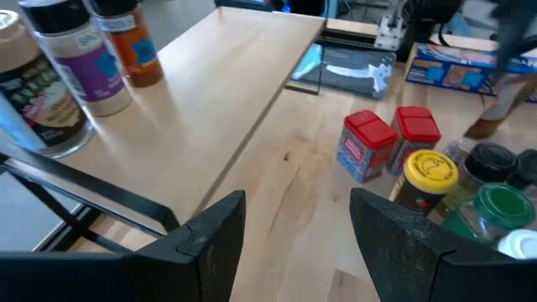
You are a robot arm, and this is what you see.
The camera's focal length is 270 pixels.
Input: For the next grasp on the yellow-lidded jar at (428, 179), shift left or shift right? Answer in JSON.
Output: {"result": "right"}
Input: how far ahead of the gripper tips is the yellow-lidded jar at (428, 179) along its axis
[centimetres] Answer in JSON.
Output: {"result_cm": 14.6}
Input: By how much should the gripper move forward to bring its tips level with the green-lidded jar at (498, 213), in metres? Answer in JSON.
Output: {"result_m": 0.112}
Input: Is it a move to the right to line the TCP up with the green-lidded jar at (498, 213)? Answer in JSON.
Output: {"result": true}
